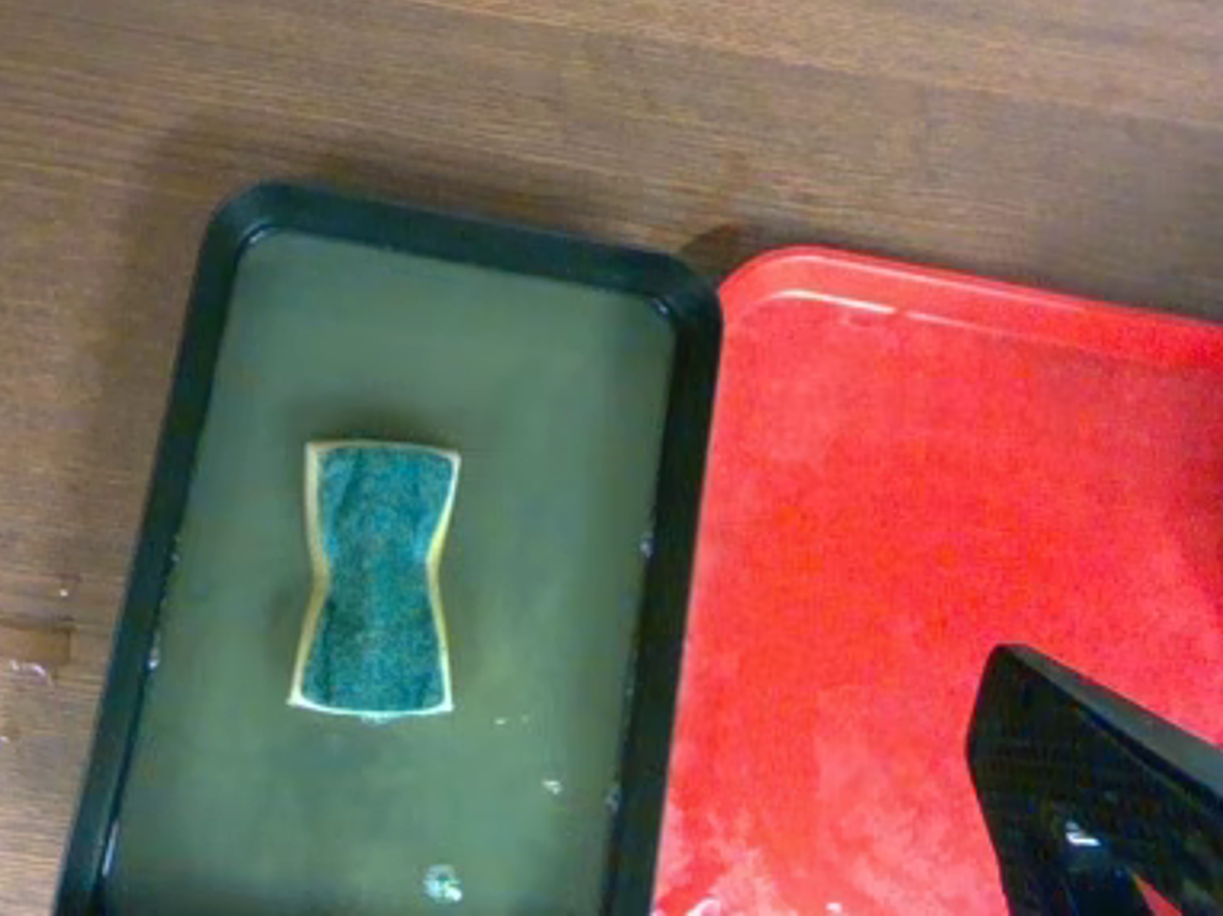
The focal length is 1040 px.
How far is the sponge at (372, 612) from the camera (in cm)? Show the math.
Physical span ≈ 9.1 cm
Opposite edges: (369, 716), (379, 444)
Span in pixels = √((379 - 369)² + (716 - 444)²) = 272 px
Distance = focal length × physical span / span in pixels = 1040 × 9.1 / 272 = 34.8 cm
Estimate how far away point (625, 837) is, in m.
0.362
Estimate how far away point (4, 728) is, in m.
0.366
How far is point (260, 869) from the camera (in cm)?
35.9
